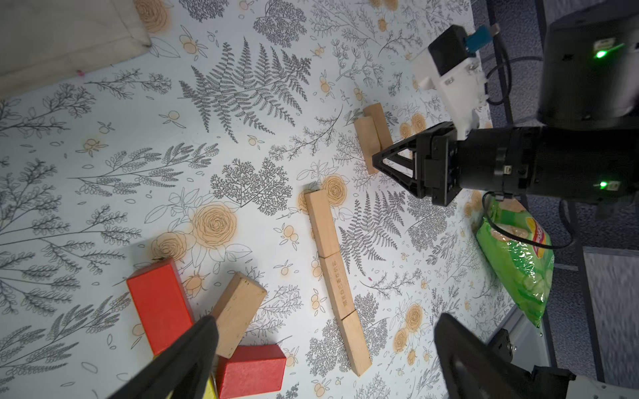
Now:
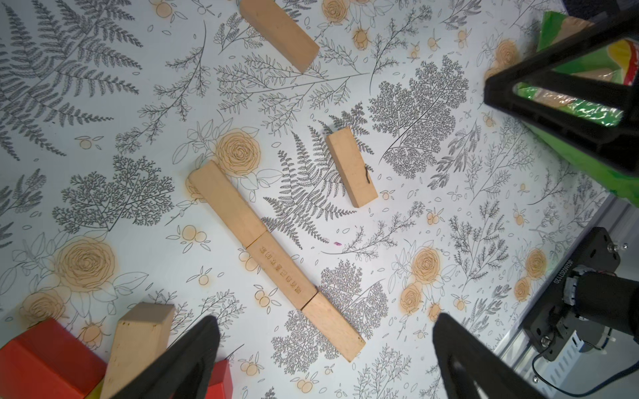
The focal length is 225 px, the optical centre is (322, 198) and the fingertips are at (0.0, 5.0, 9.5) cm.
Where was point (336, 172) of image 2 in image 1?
[382, 228]
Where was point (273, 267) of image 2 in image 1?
[335, 279]
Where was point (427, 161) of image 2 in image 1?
[429, 244]
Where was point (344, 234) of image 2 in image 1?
[375, 273]
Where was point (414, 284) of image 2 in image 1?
[404, 329]
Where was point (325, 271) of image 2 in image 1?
[357, 296]
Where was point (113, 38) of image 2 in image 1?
[294, 88]
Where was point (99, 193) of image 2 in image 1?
[246, 177]
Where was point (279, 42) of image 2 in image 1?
[377, 135]
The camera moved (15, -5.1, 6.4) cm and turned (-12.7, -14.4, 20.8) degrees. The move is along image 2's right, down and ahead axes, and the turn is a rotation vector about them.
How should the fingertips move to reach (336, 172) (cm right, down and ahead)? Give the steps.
In image 1: (382, 228)
Lens distortion: small
Corrected for the turn = (382, 228) rotated by (12.7, 14.4, -20.8) degrees = (446, 142)
Shift in x = 446 - 336 = 110 px
Pixels from centre = 446 - 322 = 124 px
Depth = (focal length * move right - pixels from centre * move ahead) / shift = (225 * 15 - 124 * 6.4) / 110 = (3375 - 793.6) / 110 = 2581.4 / 110 = 23.5 cm
Right of the camera: about 1.5 cm
Down from the camera: about -2.5 cm
From the fingertips = (right, down, depth) - fingertips = (1.5, -2.5, 23.5) - (0.0, 5.0, 9.5) = (1.5, -7.5, 14.0) cm
If I closed now, would that point be between the fingertips? no
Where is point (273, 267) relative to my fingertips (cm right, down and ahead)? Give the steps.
In image 1: (335, 279)
Lens distortion: small
Corrected for the turn = (335, 279) rotated by (12.7, 14.4, -20.8) degrees = (411, 210)
Shift in x = 411 - 273 = 138 px
Pixels from centre = 411 - 322 = 89 px
Depth = (focal length * move right - pixels from centre * move ahead) / shift = (225 * 15 - 89 * 6.4) / 138 = (3375 - 569.6) / 138 = 2805.4 / 138 = 20.3 cm
Right of the camera: about -4.5 cm
Down from the camera: about 5.9 cm
From the fingertips = (right, down, depth) - fingertips = (-4.5, 5.9, 20.3) - (0.0, 5.0, 9.5) = (-4.5, 0.9, 10.8) cm
If I closed now, would that point be between the fingertips? no
